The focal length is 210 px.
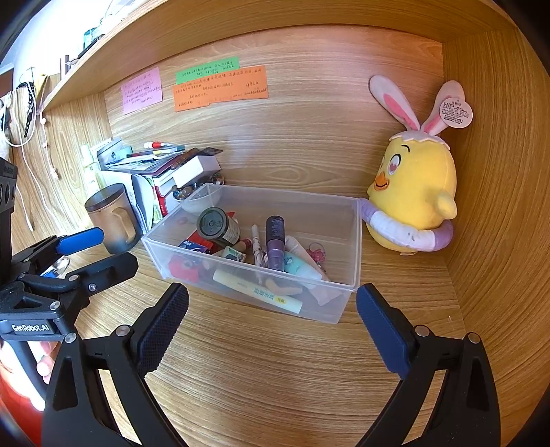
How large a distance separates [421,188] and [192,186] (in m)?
0.388

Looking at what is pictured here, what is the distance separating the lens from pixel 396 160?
0.756 ft

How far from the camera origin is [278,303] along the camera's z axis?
0.219 meters

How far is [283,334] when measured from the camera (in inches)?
8.18

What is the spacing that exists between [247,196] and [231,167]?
0.123 m

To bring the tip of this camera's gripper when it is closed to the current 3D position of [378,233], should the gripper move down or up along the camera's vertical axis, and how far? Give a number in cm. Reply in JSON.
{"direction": "up", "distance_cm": 2.9}

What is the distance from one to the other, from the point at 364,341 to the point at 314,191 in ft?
0.958

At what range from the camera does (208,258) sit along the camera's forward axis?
0.206m

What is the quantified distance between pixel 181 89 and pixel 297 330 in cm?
46.9

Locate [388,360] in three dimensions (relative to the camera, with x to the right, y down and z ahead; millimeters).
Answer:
(48, 54, 64)

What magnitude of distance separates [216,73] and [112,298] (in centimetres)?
42.6

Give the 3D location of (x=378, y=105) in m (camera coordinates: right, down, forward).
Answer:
(0.179, -0.205, 0.278)

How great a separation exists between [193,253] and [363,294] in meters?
0.173

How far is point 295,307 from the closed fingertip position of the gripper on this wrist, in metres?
0.097

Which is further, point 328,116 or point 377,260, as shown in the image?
point 328,116

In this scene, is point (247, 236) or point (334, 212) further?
point (247, 236)

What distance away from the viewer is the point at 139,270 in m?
0.298

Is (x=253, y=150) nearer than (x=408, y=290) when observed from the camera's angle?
No

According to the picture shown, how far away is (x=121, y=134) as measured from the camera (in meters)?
0.435

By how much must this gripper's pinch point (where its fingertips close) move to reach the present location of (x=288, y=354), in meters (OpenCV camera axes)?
(0.016, 0.091, 0.058)

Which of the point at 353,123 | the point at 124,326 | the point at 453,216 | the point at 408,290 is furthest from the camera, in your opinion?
the point at 353,123

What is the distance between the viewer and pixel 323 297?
0.598 feet

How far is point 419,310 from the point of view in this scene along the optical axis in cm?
20.1

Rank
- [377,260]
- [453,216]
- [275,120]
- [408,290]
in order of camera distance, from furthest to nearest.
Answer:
1. [275,120]
2. [377,260]
3. [408,290]
4. [453,216]

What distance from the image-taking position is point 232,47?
0.894ft

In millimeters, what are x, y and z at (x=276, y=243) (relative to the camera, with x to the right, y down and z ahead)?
(7, 20, 271)

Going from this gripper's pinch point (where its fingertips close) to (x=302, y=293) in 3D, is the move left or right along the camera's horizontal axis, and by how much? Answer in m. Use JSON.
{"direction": "right", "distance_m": 0.028}
